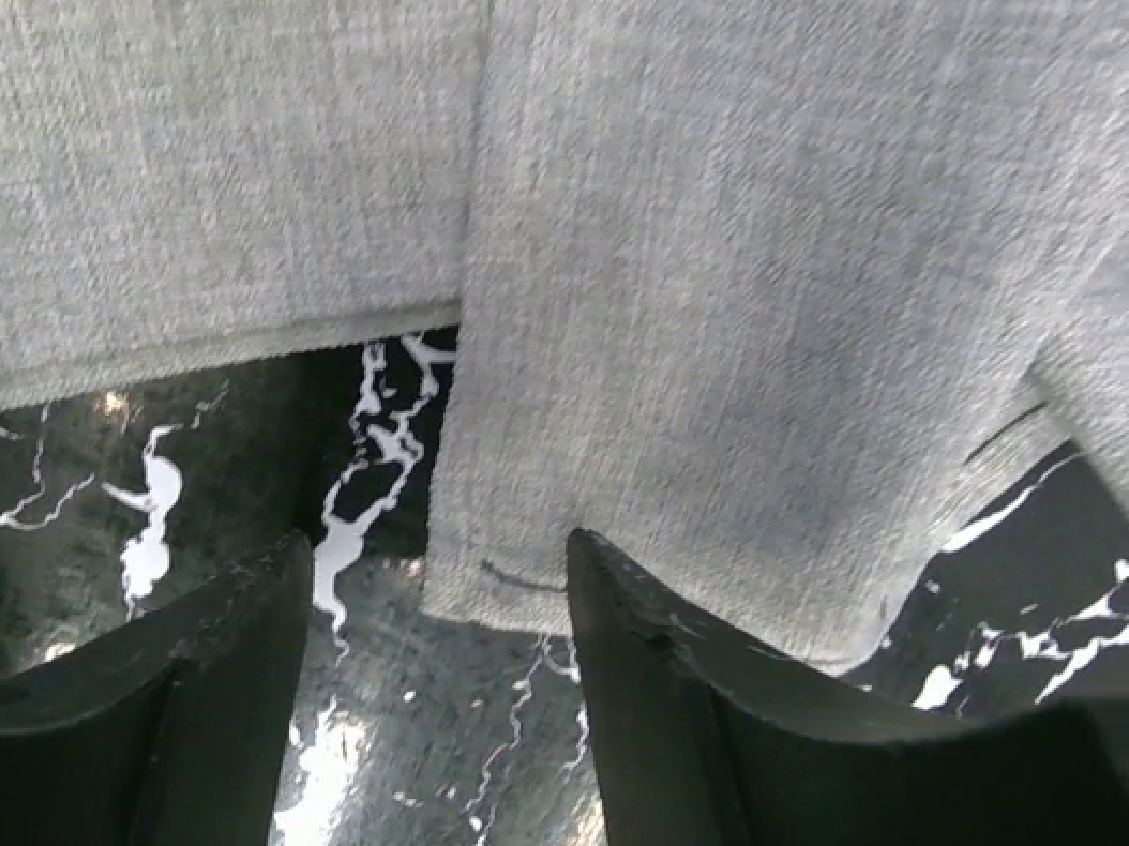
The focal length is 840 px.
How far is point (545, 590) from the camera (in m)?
0.156
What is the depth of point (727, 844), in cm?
6.9
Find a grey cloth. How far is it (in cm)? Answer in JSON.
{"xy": [798, 202], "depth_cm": 13.2}
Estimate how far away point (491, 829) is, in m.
0.178
